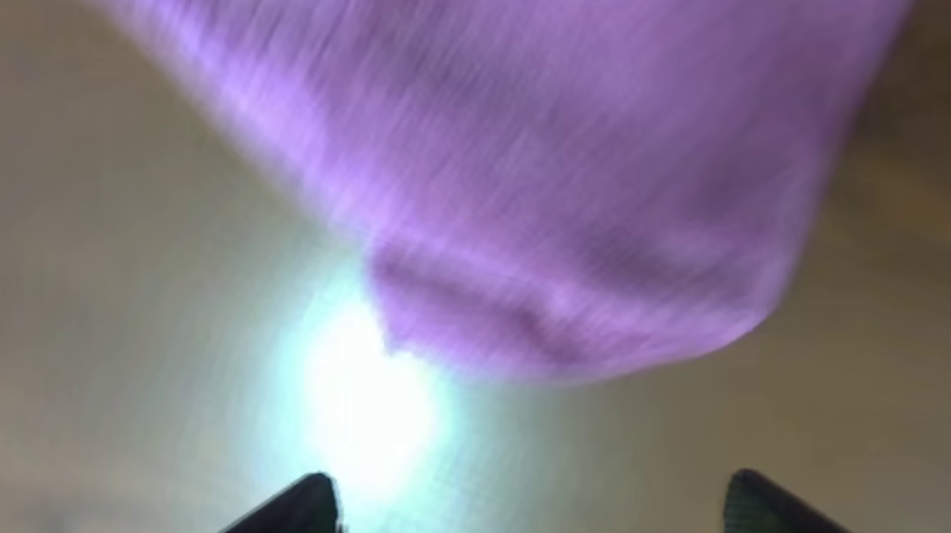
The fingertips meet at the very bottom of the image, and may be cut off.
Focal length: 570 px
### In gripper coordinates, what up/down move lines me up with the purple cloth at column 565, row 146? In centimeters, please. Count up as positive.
4.4

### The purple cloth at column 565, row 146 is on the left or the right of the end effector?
right

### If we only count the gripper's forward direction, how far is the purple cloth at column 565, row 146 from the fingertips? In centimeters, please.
10.5

